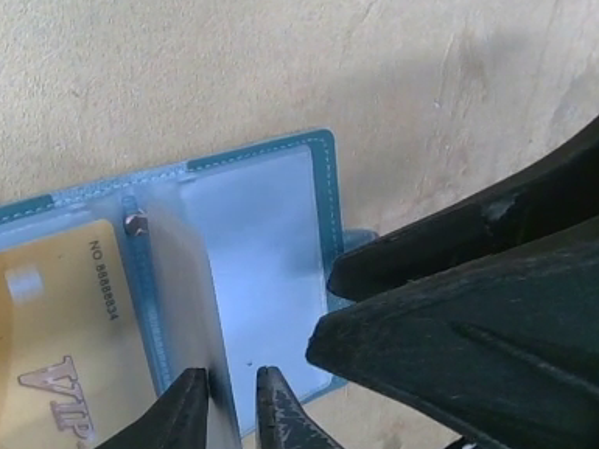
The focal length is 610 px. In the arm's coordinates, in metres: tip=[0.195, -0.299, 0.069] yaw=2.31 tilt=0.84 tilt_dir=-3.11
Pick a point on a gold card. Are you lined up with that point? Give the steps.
Gold card: pixel (31, 344)
Spot straight below the gripper: (168, 344)
Offset right in the picture ~ -0.032 m
Offset up in the picture ~ -0.001 m
Picture right, in the arm's axes = (cos(yaw), sin(yaw)) = (cos(2.31), sin(2.31)) = (-0.674, 0.739)
Picture up, in the arm's axes = (-sin(yaw), cos(yaw)) = (-0.739, -0.674)
Move = offset right * picture right + offset up * picture up = -0.032 * (-0.674, 0.739) + (-0.001) * (-0.739, -0.674) = (0.022, -0.023) m
New position = tip + move = (0.195, -0.299) + (0.022, -0.023) = (0.217, -0.322) m
Distance to move = sqrt(0.022**2 + (-0.023)**2) = 0.032 m
Lined up (within 0.02 m)? 0.032 >= 0.02, so no
